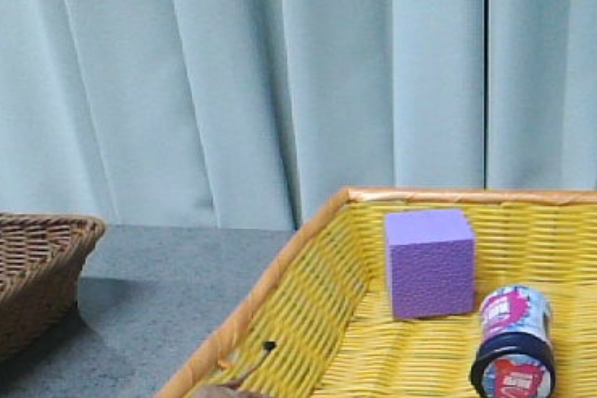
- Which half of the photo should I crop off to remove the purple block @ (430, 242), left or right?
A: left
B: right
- B
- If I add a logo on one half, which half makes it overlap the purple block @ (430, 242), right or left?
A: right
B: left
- A
